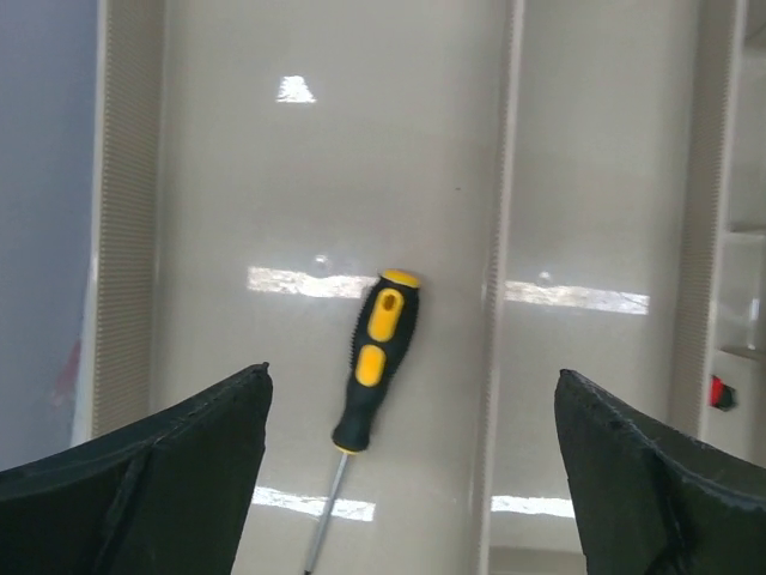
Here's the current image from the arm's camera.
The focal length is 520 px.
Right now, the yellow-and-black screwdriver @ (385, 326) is 7.3 cm from the gripper tips.
